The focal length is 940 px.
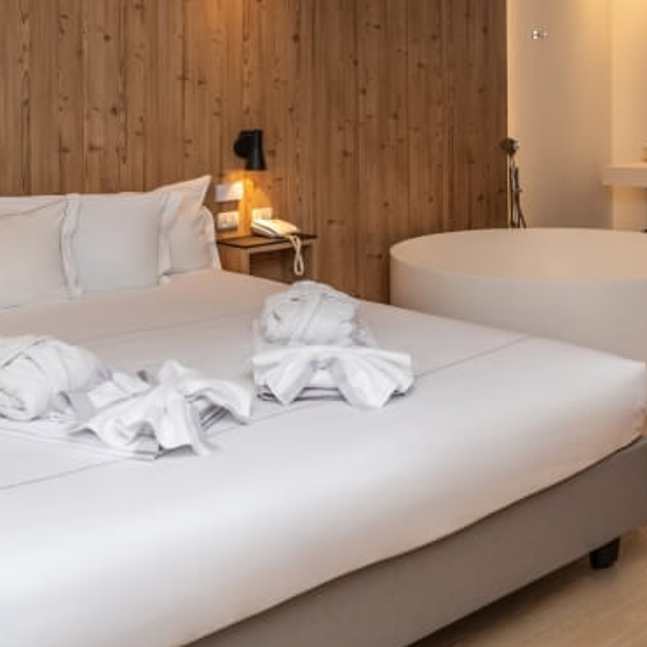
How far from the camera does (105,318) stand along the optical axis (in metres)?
3.23

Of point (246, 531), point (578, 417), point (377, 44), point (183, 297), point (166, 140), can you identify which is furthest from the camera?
point (377, 44)

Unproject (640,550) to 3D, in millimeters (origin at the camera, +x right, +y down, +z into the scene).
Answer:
(890, 641, 2840)

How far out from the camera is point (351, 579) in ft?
6.46

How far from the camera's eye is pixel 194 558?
1.64m

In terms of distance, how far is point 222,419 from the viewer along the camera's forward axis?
2089 mm

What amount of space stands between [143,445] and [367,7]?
12.0ft

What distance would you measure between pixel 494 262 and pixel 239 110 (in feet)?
5.81

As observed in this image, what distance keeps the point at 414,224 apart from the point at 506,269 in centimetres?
59

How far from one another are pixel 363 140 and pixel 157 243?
5.21 feet

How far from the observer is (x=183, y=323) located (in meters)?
3.16

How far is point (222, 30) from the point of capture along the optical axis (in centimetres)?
441

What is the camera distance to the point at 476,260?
17.5 feet

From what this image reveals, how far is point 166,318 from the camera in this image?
127 inches

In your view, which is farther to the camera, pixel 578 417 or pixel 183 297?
pixel 183 297

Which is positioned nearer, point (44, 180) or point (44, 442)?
point (44, 442)

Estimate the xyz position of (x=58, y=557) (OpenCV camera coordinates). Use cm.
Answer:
(-43, 38, 150)

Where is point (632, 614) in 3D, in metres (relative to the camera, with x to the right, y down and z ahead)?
(0.76, 0.72, 2.49)

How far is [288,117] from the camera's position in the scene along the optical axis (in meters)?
4.71

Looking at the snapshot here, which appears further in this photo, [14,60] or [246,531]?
[14,60]

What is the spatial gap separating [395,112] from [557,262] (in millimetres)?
1311

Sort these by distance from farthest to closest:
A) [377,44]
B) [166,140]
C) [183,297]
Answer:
[377,44], [166,140], [183,297]

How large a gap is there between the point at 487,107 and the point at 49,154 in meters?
2.78
